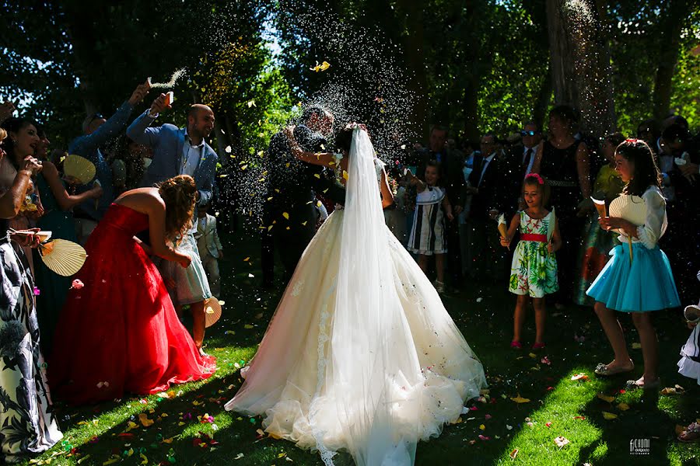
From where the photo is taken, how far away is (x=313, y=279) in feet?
14.6

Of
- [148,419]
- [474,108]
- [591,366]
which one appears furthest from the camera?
[474,108]

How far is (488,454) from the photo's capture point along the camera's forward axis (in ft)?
11.9

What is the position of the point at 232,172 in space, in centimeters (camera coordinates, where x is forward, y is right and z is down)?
(1064, -207, -106)

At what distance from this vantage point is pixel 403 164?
9203 mm

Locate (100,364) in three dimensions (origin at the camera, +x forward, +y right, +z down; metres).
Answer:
(4.54, -1.86, 0.99)

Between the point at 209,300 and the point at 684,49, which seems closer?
the point at 209,300

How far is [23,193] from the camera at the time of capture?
3676 mm

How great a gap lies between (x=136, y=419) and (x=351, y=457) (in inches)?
65.6

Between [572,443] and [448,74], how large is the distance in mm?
14723

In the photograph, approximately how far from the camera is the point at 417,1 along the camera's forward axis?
11617 millimetres

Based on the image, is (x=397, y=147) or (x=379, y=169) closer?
(x=379, y=169)

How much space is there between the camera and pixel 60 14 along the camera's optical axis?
1286cm

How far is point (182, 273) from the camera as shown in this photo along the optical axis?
5418 millimetres

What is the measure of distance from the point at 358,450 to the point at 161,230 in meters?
2.41

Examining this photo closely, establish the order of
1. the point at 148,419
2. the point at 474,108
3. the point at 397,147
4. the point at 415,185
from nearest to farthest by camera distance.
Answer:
the point at 148,419, the point at 415,185, the point at 397,147, the point at 474,108

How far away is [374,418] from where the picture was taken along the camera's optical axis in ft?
11.7

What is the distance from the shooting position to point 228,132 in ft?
46.4

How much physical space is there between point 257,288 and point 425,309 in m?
4.44

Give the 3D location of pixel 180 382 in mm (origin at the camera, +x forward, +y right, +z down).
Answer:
(4895, -1364, 1208)

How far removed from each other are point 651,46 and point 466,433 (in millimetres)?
18030

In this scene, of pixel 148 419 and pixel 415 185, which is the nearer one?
pixel 148 419

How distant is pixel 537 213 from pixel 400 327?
2.36 metres
